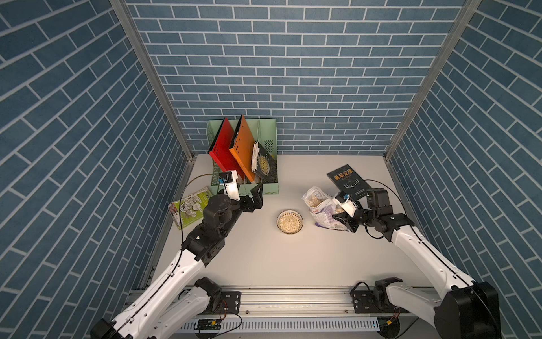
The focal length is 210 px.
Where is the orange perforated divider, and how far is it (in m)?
(243, 139), 0.902 m
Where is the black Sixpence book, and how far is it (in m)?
(267, 171), 1.013 m
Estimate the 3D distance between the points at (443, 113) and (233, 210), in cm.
92.0
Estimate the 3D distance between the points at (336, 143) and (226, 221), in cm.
86.3
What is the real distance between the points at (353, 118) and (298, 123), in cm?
28.5
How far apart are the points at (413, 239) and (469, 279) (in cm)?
12.3
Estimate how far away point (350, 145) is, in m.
1.226
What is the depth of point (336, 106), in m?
1.021
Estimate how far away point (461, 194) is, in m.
0.769
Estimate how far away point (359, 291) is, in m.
0.775
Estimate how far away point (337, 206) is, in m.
0.741
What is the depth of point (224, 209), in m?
0.514
